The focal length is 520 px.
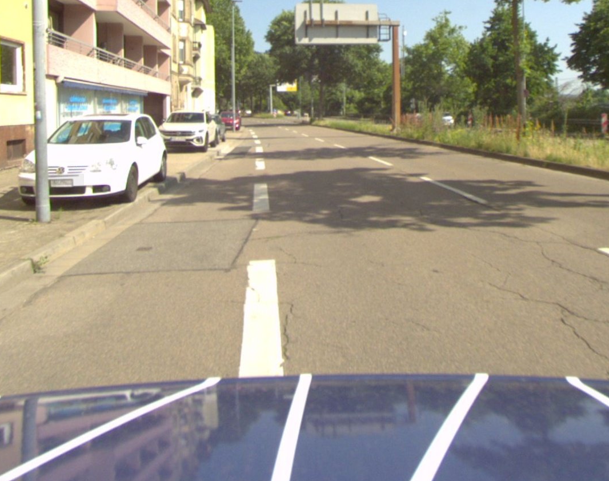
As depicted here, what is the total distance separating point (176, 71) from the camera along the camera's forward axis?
3740 cm

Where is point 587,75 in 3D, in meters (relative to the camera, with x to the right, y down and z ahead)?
(17.70, -10.18, 31.01)

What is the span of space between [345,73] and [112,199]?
46.2 m

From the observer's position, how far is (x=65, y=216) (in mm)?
8380

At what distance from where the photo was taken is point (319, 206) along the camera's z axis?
9231 millimetres

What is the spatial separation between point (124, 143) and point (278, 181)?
3.79 metres

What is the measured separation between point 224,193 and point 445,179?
210 inches

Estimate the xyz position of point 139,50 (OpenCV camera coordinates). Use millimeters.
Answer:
(-9142, -10333, 27141)

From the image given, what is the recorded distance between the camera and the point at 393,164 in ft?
52.7

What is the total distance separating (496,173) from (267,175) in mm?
5916

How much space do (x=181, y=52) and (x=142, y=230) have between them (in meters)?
35.6

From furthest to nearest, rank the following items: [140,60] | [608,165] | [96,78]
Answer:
1. [140,60]
2. [96,78]
3. [608,165]

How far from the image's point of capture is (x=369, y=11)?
2647 cm

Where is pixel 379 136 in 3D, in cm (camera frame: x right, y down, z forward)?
(435, -606, 2987)

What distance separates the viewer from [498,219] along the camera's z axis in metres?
8.11

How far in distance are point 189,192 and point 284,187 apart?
6.81 ft

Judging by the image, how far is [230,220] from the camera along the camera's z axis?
27.4 feet

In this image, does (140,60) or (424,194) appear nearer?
(424,194)

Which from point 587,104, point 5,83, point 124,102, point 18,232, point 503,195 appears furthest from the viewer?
point 587,104

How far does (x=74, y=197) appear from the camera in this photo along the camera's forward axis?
784 cm

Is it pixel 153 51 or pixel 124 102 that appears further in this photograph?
pixel 153 51

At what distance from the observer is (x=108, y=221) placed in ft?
26.1

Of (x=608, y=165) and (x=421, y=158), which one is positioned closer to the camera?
(x=608, y=165)
